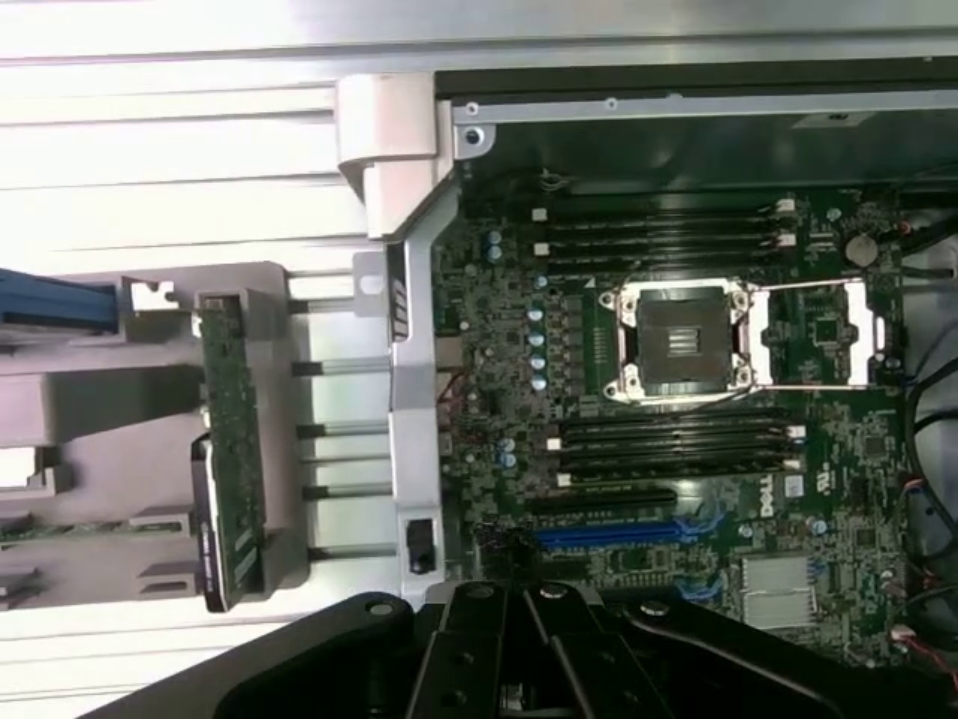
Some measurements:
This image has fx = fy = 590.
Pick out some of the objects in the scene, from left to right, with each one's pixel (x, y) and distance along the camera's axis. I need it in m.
blue plastic part: [26, 300], 0.264 m
green motherboard: [589, 435], 0.358 m
blue plastic part: [672, 531], 0.361 m
blue plastic part: [689, 592], 0.362 m

